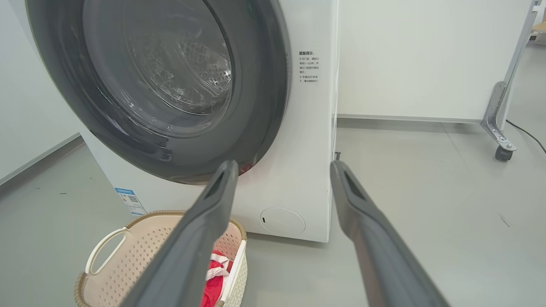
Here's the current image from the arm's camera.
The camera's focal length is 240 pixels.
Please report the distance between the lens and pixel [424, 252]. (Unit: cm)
About 54.4 cm
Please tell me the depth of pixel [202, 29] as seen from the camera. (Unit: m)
About 0.376 m
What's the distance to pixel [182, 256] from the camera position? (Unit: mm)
About 63 mm
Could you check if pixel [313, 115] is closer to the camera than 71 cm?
Yes
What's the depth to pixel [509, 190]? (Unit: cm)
About 66.6 cm
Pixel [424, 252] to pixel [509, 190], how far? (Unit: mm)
About 379 mm
